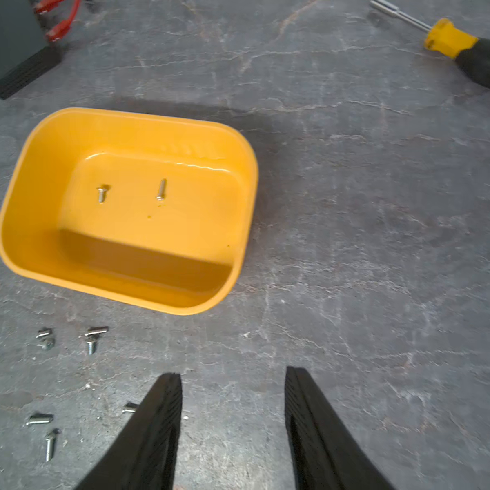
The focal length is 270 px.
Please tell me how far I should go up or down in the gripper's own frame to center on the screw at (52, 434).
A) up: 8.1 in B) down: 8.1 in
B
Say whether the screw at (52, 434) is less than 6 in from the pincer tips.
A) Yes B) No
B
